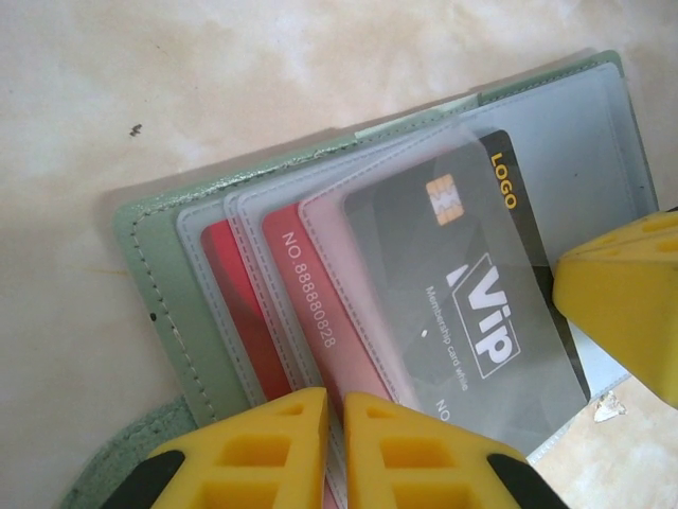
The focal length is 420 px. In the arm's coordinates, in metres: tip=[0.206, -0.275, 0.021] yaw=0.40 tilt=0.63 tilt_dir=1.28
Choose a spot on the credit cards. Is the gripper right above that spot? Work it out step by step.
Credit cards: pixel (292, 308)
Spot straight below the gripper: (334, 409)
Error right in the image ≈ -0.010 m
Error up in the image ≈ 0.024 m
Image right, in the arm's axes = (cos(yaw), sin(yaw)) = (cos(0.40), sin(0.40)) = (0.921, 0.389)
Image up, in the arm's axes = (-sin(yaw), cos(yaw)) = (-0.389, 0.921)
Move = error right × image right + error up × image up = -0.010 × (0.921, 0.389) + 0.024 × (-0.389, 0.921) = (-0.019, 0.018) m
New position = tip + move = (0.206, -0.275) + (-0.019, 0.018) = (0.187, -0.257) m
Distance to move = √((-0.019)² + 0.018²) = 0.026 m
Lined up (within 0.02 m)? 0.026 ≥ 0.02, so no
